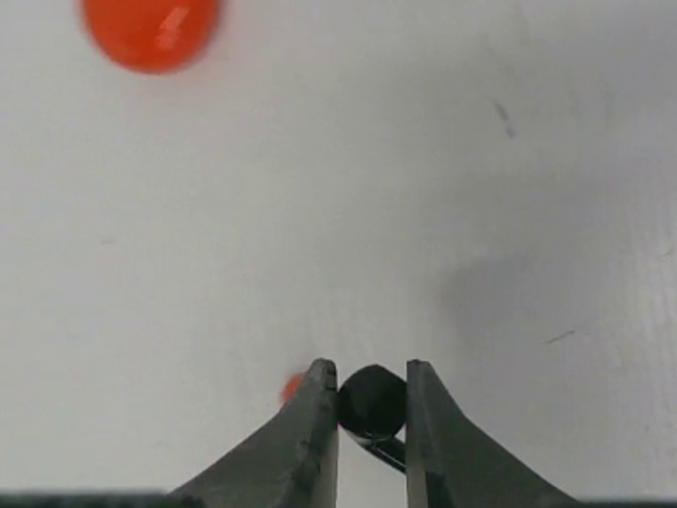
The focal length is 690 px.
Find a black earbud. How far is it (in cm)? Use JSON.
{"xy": [379, 400], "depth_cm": 14.6}
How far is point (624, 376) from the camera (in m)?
0.203
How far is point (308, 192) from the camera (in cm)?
22.5
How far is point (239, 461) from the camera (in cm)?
9.1
